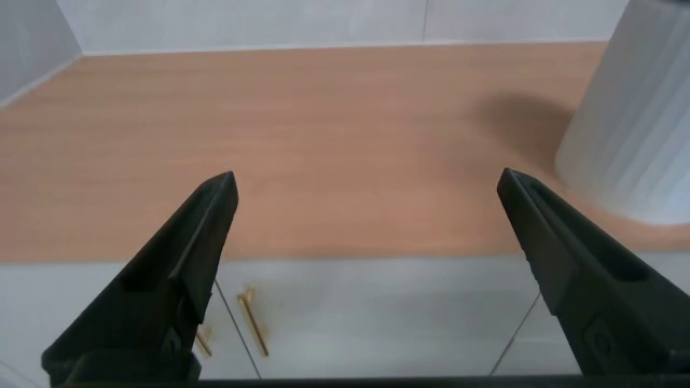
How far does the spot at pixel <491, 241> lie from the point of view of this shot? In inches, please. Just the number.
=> 13.2
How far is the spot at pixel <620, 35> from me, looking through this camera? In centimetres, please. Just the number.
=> 31.6
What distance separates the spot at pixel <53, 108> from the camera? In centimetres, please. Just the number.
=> 57.3
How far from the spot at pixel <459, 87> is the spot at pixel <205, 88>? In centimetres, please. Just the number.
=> 45.0
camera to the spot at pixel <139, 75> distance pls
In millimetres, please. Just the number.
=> 669
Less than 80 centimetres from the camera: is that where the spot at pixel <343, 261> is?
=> Yep.
